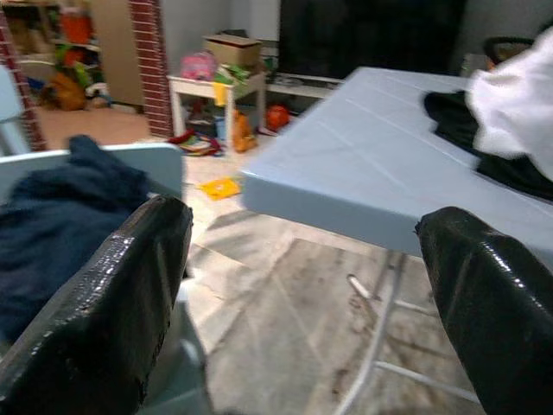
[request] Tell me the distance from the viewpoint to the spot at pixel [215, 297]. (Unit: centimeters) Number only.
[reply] 111.5
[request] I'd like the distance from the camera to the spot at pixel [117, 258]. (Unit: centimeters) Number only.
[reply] 6.4
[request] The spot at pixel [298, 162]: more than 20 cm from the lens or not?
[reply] yes
